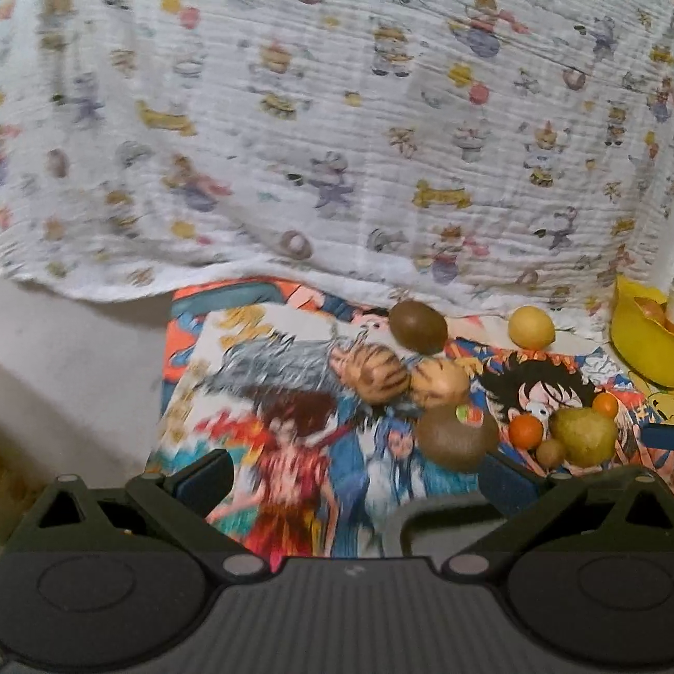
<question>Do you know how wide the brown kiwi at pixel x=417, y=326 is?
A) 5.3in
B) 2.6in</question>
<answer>B</answer>
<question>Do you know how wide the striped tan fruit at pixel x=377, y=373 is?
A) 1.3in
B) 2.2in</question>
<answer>B</answer>
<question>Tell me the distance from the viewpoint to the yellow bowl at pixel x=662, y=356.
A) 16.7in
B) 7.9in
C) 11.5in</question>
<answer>A</answer>
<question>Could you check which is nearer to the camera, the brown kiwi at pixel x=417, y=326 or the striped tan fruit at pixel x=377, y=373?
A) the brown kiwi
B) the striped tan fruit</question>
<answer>B</answer>
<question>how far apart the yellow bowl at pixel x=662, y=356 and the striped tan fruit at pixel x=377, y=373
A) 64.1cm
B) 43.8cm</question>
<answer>B</answer>
